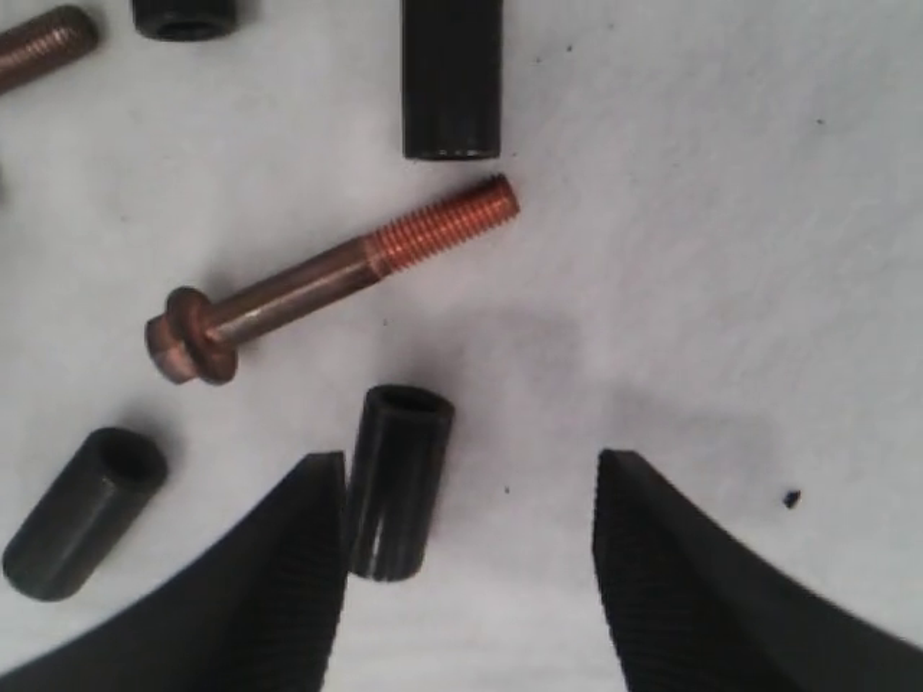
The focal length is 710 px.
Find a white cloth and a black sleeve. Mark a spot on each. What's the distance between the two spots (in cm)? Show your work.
White cloth: pixel (721, 216), depth ~ 12.9 cm
Black sleeve: pixel (397, 483), depth ~ 13.3 cm
Difference across the image ~ 7.7 cm
Depth difference = 13.3 - 12.9 = 0.4 cm
Distance = sqrt(difference across the image**2 + depth difference**2) = sqrt(7.7**2 + 0.4**2) = 7.7 cm
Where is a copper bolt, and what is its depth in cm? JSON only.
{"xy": [325, 281], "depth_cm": 13.0}
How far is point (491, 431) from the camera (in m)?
0.141
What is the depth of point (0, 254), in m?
0.146
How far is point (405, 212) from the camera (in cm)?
13.5
